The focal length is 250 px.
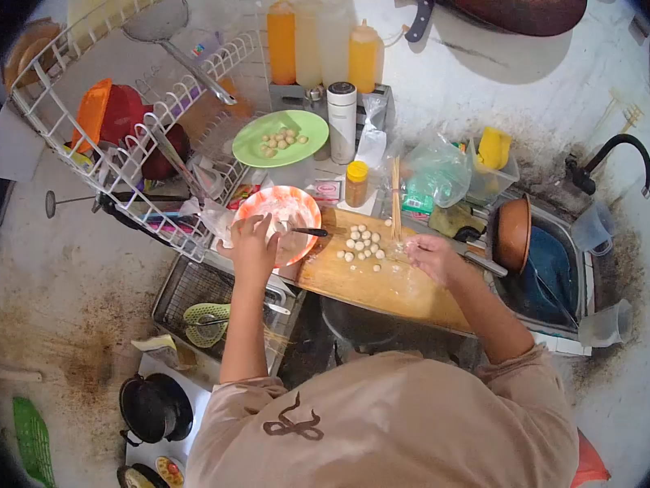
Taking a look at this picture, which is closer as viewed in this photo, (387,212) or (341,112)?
(341,112)

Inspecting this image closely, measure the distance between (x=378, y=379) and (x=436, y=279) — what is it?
8.38 inches

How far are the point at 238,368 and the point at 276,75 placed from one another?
2.106 feet

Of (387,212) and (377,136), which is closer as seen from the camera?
(377,136)

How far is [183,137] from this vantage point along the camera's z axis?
54.1 centimetres

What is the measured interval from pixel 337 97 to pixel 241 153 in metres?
0.23

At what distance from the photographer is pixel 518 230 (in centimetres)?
47.8

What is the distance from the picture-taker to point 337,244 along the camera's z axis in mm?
526

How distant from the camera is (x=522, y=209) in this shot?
47.1 centimetres

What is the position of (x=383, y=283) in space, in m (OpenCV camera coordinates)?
(0.117, 0.078, 0.488)

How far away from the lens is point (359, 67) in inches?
17.96

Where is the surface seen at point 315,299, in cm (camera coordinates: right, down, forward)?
(-4.7, 27.4, 120.6)

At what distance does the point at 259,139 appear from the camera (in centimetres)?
49.2

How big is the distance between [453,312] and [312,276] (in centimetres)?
30.3

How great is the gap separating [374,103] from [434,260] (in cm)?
36.2

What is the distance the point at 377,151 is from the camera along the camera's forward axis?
1.795 feet

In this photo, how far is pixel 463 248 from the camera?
508mm

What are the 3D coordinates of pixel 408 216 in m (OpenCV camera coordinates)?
(0.203, -0.067, 0.581)

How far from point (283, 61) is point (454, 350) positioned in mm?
1803

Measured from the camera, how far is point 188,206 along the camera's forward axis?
0.43m
